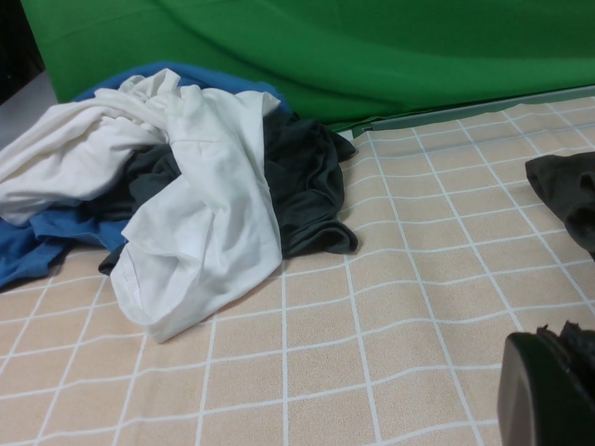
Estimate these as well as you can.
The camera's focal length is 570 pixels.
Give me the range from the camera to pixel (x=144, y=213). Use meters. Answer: 0.446 m
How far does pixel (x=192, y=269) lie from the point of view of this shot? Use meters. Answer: 0.410 m
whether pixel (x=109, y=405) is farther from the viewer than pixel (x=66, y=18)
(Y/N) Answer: N
